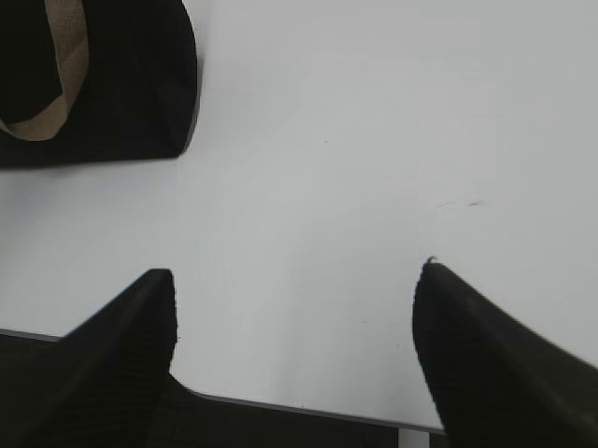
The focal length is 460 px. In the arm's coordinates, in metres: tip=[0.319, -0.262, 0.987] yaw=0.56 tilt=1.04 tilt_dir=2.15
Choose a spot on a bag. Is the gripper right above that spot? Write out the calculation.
Bag: at (121, 84)
Going straight down, the gripper lands at: (304, 439)
Gap right in the image ~ -0.132 m
Gap up in the image ~ 0.235 m
Image right, in the arm's axes = (cos(yaw), sin(yaw)) = (cos(0.56), sin(0.56)) = (0.847, 0.531)
Image up, in the arm's axes = (-sin(yaw), cos(yaw)) = (-0.531, 0.847)
Move = gap right * image right + gap up * image up = -0.132 * (0.847, 0.531) + 0.235 * (-0.531, 0.847) = (-0.237, 0.129) m
Goal = tip + move = (0.319, -0.262) + (-0.237, 0.129) = (0.082, -0.133) m
Length of the move = sqrt((-0.237)**2 + 0.129**2) = 0.270 m
Lined up (within 0.02 m)? 0.270 >= 0.02, so no
